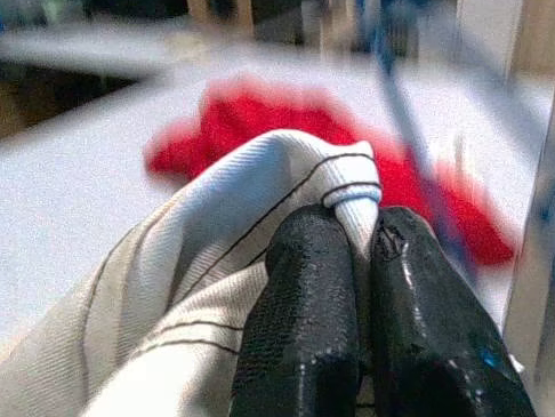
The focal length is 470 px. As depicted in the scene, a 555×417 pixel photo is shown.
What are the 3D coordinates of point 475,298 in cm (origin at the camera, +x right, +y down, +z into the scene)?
(2.9, 1.3, 6.6)

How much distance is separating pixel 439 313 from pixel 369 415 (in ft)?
0.07

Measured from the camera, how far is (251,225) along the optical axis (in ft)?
0.34

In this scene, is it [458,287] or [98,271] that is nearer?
[458,287]

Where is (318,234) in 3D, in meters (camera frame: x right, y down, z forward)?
(0.007, 0.004, 0.077)

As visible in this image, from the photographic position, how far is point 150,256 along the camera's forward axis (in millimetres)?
106

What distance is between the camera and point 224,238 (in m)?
0.11

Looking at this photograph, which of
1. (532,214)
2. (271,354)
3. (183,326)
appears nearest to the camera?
(271,354)

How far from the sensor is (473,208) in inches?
15.98

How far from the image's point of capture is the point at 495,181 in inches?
19.92

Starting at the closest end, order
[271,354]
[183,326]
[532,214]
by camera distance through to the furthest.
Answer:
[271,354] < [183,326] < [532,214]

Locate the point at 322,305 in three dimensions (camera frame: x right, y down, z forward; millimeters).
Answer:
(6, 13, 64)

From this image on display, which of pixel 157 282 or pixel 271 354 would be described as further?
pixel 157 282

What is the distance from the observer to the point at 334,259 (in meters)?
0.07

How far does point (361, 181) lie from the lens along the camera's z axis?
8.6cm

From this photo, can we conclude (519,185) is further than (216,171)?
Yes

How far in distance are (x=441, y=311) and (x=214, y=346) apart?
4.3 cm

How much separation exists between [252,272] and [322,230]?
0.89 inches

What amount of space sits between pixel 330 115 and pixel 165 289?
46.5 cm

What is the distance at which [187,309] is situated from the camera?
9.5 cm

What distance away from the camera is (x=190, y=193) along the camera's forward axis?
10.5 centimetres

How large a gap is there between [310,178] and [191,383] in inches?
1.71
